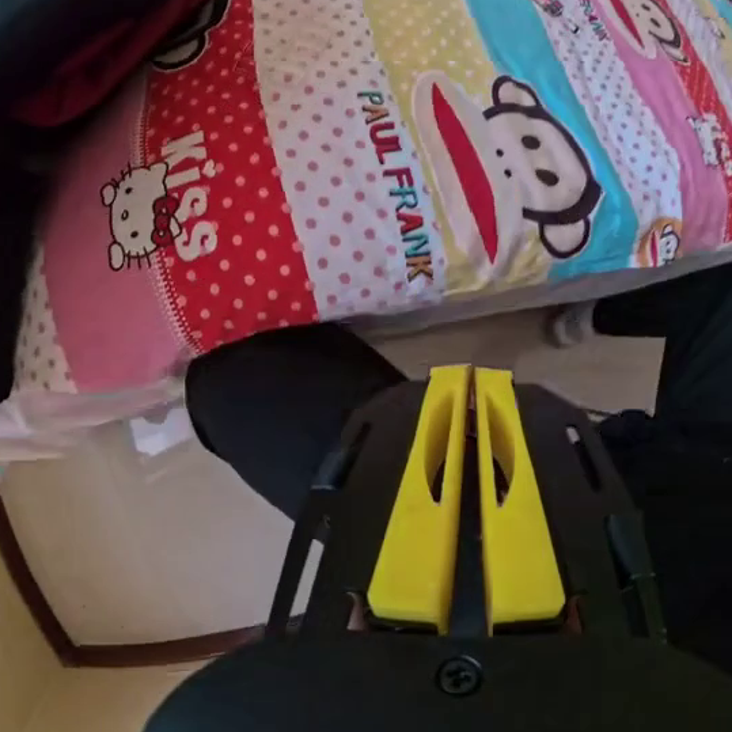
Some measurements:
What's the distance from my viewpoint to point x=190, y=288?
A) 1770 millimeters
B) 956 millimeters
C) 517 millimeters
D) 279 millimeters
D) 279 millimeters
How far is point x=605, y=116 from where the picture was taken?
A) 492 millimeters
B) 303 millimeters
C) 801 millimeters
B) 303 millimeters
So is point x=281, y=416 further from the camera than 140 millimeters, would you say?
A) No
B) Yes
B) Yes
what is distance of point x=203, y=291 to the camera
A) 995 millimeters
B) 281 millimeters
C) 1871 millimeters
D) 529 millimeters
B) 281 millimeters
